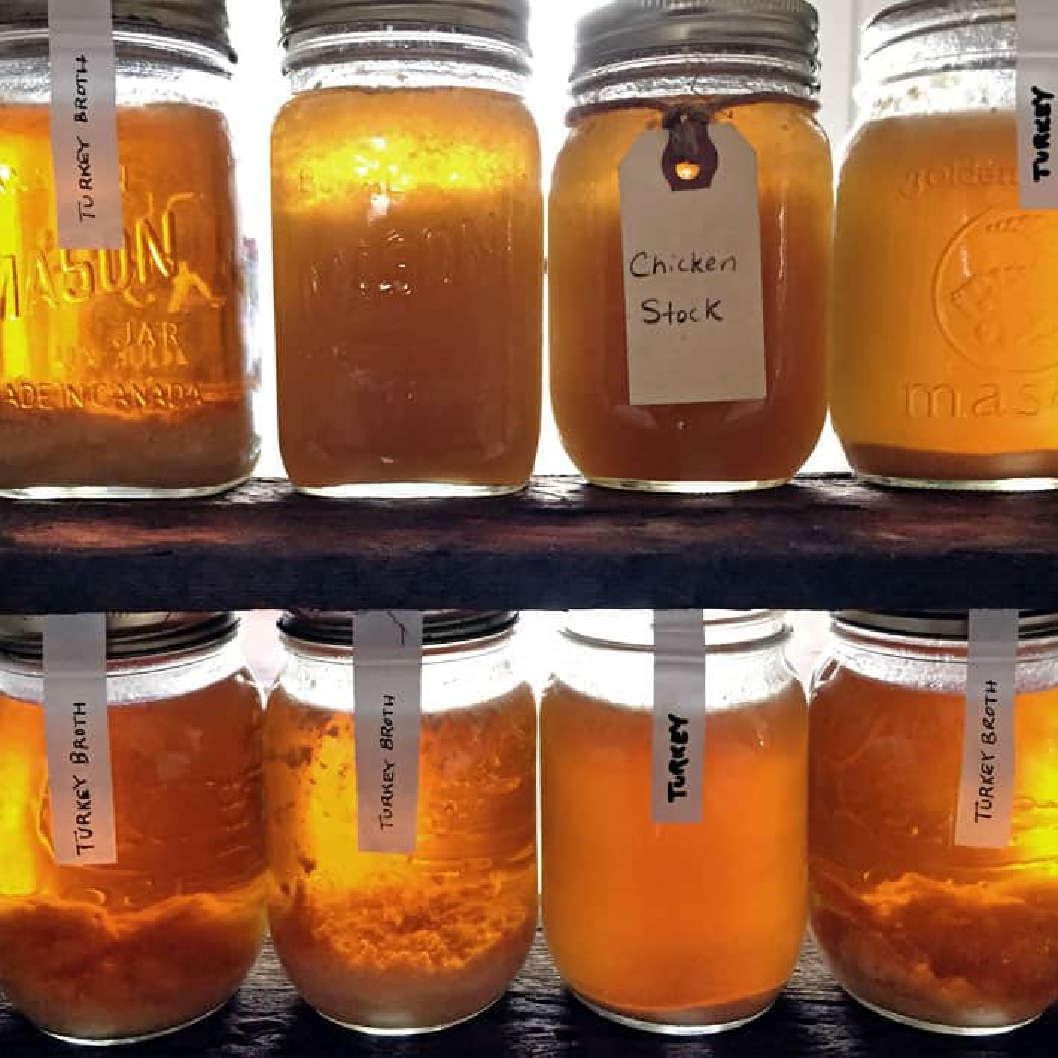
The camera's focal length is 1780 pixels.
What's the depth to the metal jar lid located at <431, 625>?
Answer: 53cm
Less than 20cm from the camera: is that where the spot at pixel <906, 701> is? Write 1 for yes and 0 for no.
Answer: 0
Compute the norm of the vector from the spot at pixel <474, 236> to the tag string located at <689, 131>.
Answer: 7cm
